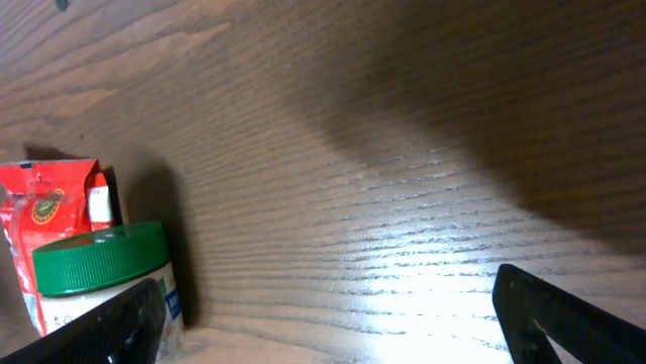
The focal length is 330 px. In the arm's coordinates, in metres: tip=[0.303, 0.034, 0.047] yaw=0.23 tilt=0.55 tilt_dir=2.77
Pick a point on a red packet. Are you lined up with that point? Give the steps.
Red packet: at (55, 207)
Going straight down, the gripper lands at: (381, 242)
Gap right in the picture ≈ -0.231 m
Gap up in the picture ≈ -0.002 m
Picture right, in the arm's axes = (cos(yaw), sin(yaw)) = (cos(0.23), sin(0.23)) = (0.974, 0.228)
Picture up, in the arm's axes = (-sin(yaw), cos(yaw)) = (-0.228, 0.974)
Move = gap right · picture right + gap up · picture up = -0.231 · (0.974, 0.228) + (-0.002) · (-0.228, 0.974) = (-0.225, -0.055) m
New position = tip + move = (0.303, 0.034) + (-0.225, -0.055) = (0.078, -0.021) m
Distance to move = √((-0.225)² + (-0.055)²) = 0.232 m
Lined up (within 0.02 m)? 0.232 ≥ 0.02, so no
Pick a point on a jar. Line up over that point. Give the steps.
Jar: at (93, 264)
Going straight down, the gripper lands at: (381, 242)
Gap right in the picture ≈ -0.137 m
Gap up in the picture ≈ -0.017 m
Picture right, in the arm's axes = (cos(yaw), sin(yaw)) = (cos(0.23), sin(0.23)) = (0.974, 0.228)
Picture up, in the arm's axes = (-sin(yaw), cos(yaw)) = (-0.228, 0.974)
Move = gap right · picture right + gap up · picture up = -0.137 · (0.974, 0.228) + (-0.017) · (-0.228, 0.974) = (-0.130, -0.048) m
New position = tip + move = (0.303, 0.034) + (-0.130, -0.048) = (0.173, -0.014) m
Distance to move = √((-0.130)² + (-0.048)²) = 0.139 m
Lined up to begin with (within 0.02 m)? 0.139 ≥ 0.02, so no
